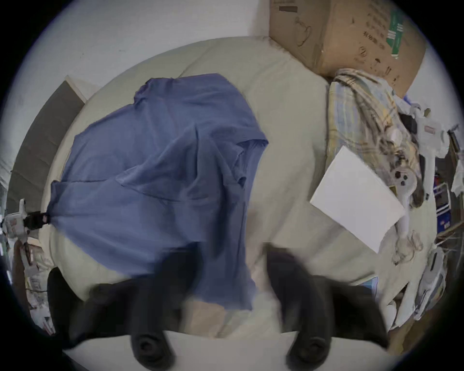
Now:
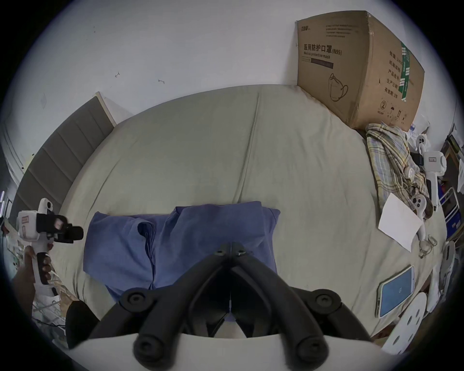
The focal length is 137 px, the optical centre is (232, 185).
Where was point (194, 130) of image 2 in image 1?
[131, 92]
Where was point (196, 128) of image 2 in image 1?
[134, 90]
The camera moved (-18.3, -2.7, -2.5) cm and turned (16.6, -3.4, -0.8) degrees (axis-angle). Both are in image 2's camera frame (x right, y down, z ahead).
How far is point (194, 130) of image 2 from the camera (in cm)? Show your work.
Match in image 1: (131, 92)
Lens distortion: too large to triangulate
Depth by eye ≈ 42.6 cm
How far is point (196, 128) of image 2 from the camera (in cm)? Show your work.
Match in image 1: (134, 90)
Lens distortion: too large to triangulate
Depth by eye ≈ 43.0 cm
